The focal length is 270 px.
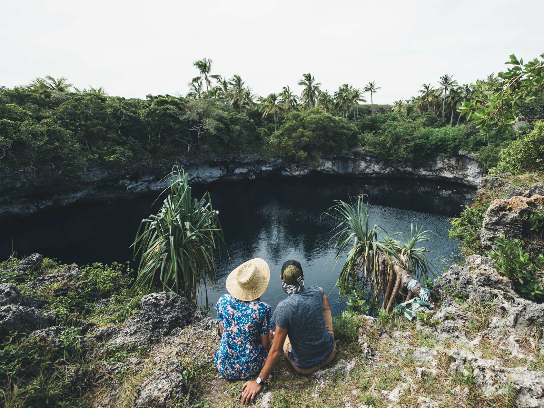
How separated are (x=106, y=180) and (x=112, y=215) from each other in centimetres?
408

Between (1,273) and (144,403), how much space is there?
3844 mm

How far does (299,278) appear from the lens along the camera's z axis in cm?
253

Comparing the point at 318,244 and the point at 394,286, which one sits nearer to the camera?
the point at 394,286

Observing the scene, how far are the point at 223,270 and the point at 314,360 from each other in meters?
9.32

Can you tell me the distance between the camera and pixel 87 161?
66.0ft

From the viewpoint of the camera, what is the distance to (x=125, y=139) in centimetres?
2215

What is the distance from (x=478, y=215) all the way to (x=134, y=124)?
24180 mm

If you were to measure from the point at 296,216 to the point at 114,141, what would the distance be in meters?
15.8

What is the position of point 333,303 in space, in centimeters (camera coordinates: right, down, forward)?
(201, 324, 882)

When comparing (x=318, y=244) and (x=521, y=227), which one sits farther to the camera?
(x=318, y=244)

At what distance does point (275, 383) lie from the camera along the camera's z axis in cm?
278

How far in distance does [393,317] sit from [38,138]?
21045 mm

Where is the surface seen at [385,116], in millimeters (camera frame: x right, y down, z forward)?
(14294, -10969, 33913)

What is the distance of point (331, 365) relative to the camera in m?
2.95

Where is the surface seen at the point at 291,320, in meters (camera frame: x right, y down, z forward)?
(0.18, 1.08, 2.52)

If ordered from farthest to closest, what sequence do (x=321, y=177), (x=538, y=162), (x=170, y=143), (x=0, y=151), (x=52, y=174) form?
1. (x=321, y=177)
2. (x=170, y=143)
3. (x=52, y=174)
4. (x=0, y=151)
5. (x=538, y=162)

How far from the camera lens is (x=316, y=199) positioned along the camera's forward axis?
23.8 m

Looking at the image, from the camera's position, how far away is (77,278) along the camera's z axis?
15.8ft

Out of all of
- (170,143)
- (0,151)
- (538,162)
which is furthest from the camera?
(170,143)

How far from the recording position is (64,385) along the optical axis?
8.33 ft

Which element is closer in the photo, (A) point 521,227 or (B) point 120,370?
(B) point 120,370

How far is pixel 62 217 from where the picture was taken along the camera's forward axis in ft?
66.2
